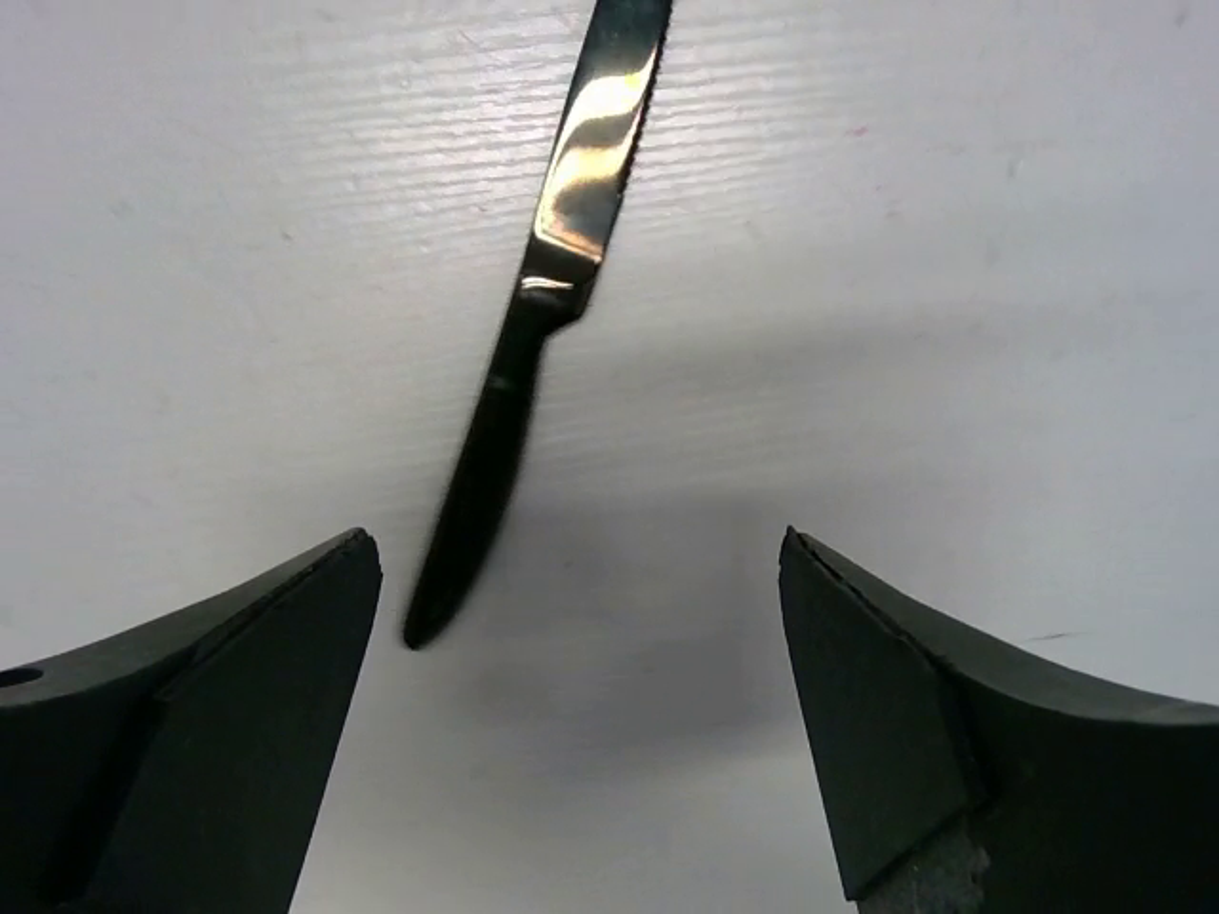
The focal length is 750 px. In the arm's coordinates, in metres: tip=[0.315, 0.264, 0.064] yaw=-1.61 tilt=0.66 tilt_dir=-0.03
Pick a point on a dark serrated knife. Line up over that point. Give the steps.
Dark serrated knife: pixel (619, 56)
Where the gripper would land: (589, 485)
Gap right in the image ~ 0.008 m
Gap up in the image ~ 0.104 m
Image right, in the arm's axes = (cos(yaw), sin(yaw)) = (cos(-1.61), sin(-1.61)) = (-0.039, -0.999)
Image up, in the arm's axes = (-sin(yaw), cos(yaw)) = (0.999, -0.039)
Move = gap right * image right + gap up * image up = 0.008 * (-0.039, -0.999) + 0.104 * (0.999, -0.039) = (0.104, -0.012) m
Target = tip + move = (0.315, 0.264) + (0.104, -0.012) = (0.419, 0.252) m
Length of the move = sqrt(0.104**2 + (-0.012)**2) = 0.105 m
Lined up before the move (within 0.02 m)? 0.105 >= 0.02, so no
